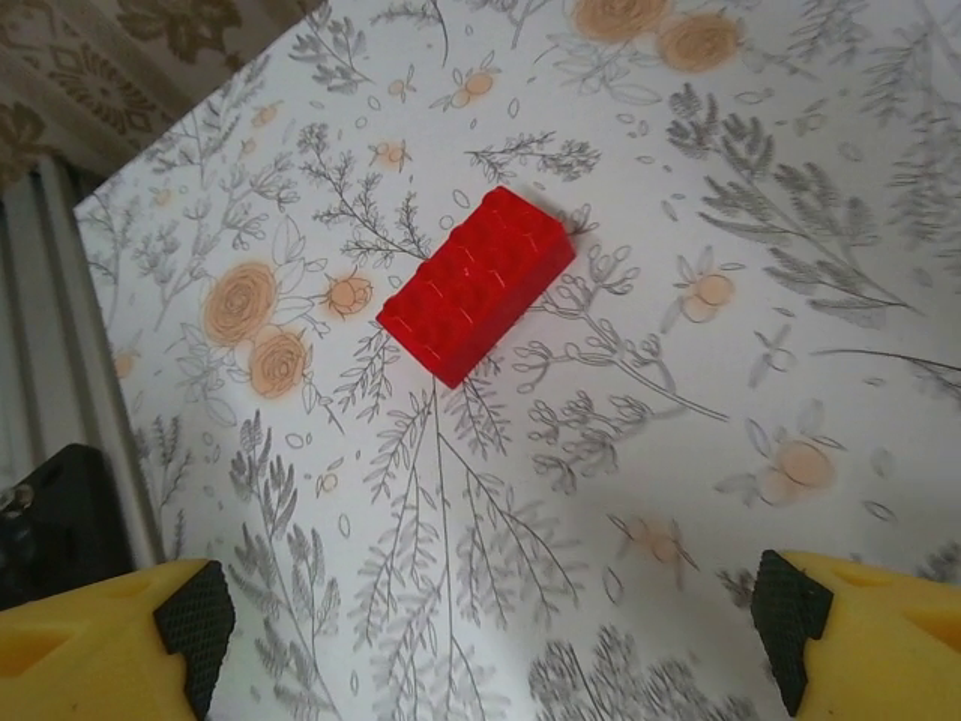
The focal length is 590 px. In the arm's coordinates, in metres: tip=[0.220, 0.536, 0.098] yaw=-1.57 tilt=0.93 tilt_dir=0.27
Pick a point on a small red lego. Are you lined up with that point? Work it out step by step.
Small red lego: pixel (466, 296)
Where the gripper would land if it went straight down: (588, 604)
Error right in the picture ≈ -0.026 m
Error up in the picture ≈ 0.092 m
Picture right, in the arm's axes = (cos(yaw), sin(yaw)) = (cos(-1.57), sin(-1.57)) = (0.001, -1.000)
Picture up, in the arm's axes = (-sin(yaw), cos(yaw)) = (1.000, 0.001)
Move = error right × picture right + error up × picture up = -0.026 × (0.001, -1.000) + 0.092 × (1.000, 0.001) = (0.092, 0.026) m
New position = tip + move = (0.220, 0.536) + (0.092, 0.026) = (0.312, 0.562) m
Distance to move = √(0.092² + 0.026²) = 0.096 m
Lined up (within 0.02 m)? 0.096 ≥ 0.02, so no
